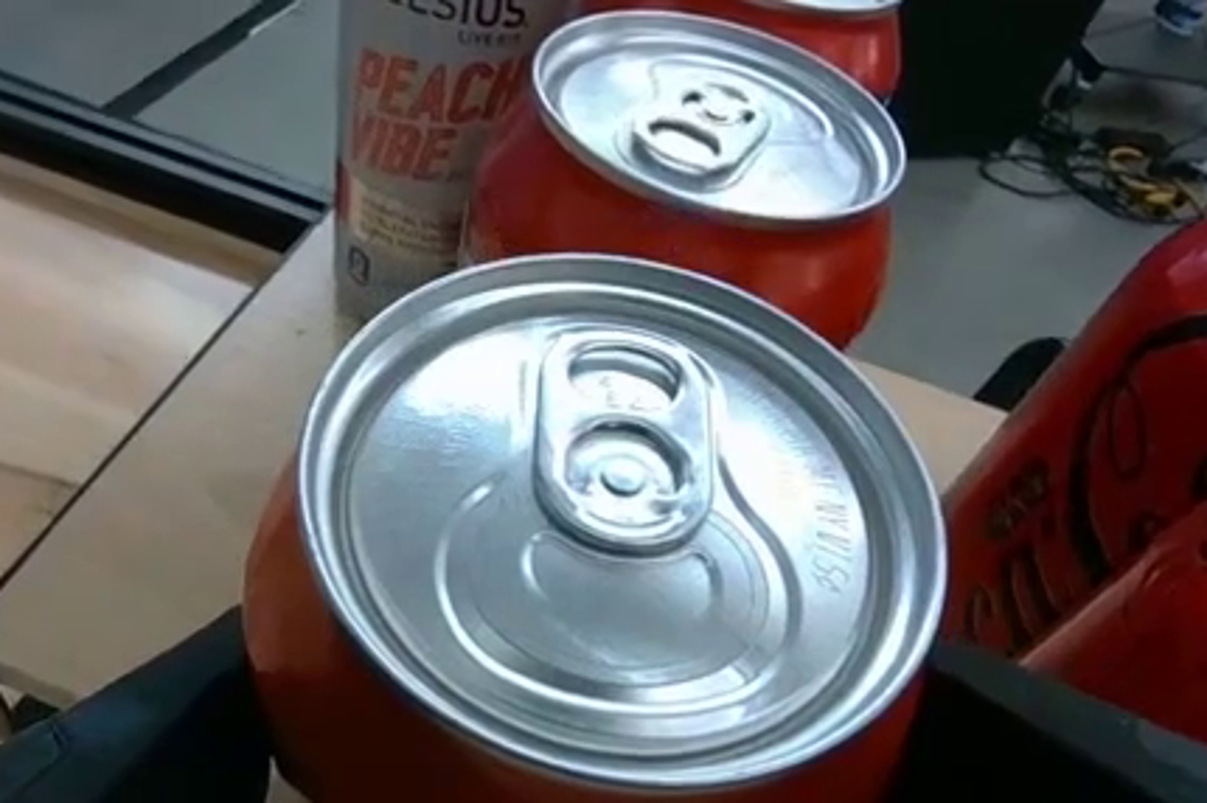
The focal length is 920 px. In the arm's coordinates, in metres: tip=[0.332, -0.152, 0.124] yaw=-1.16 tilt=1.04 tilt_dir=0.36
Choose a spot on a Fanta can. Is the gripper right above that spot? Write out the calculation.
Fanta can: at (585, 647)
Where the gripper would land: (587, 653)
Offset right in the image: about -0.007 m
Offset up in the image: about -0.019 m
Image right, in the arm's axes = (cos(yaw), sin(yaw)) = (cos(-1.16), sin(-1.16)) = (0.399, -0.917)
Image up, in the arm's axes = (-sin(yaw), cos(yaw)) = (0.917, 0.399)
Move = offset right * image right + offset up * image up = -0.007 * (0.399, -0.917) + (-0.019) * (0.917, 0.399) = (-0.020, -0.001) m
Target = tip + move = (0.332, -0.152) + (-0.020, -0.001) = (0.312, -0.153) m
Distance to move = sqrt((-0.020)^2 + (-0.001)^2) = 0.02002 m
Lined up (within 0.02 m)? 0.02002 >= 0.02, so no
